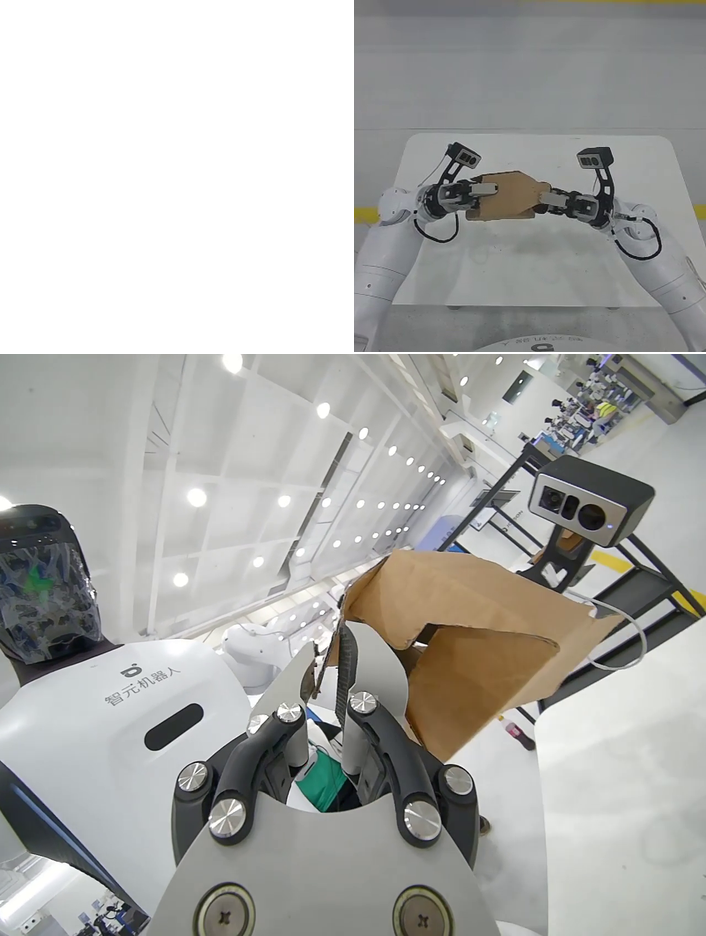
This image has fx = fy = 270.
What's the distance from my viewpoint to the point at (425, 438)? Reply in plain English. The point at (425, 438) lies at roughly 17.1 feet from the camera.
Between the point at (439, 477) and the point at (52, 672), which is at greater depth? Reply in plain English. Measured from the camera, the farther of the point at (439, 477) and the point at (52, 672) is the point at (439, 477).
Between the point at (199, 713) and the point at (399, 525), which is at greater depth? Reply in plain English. From the camera's viewpoint, the farther of the point at (199, 713) and the point at (399, 525) is the point at (399, 525).
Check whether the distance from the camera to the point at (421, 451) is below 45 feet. Yes.
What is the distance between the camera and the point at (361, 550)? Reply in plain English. The distance from the camera to the point at (361, 550) is 21.7 feet.
